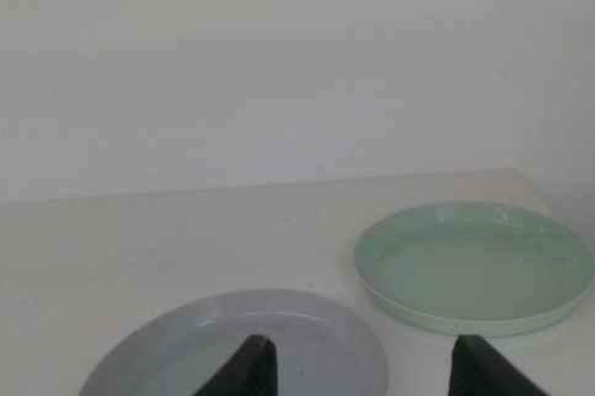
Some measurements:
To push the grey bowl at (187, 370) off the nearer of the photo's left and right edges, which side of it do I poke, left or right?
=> Right.
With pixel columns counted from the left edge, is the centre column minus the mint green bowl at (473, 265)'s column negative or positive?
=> Negative.
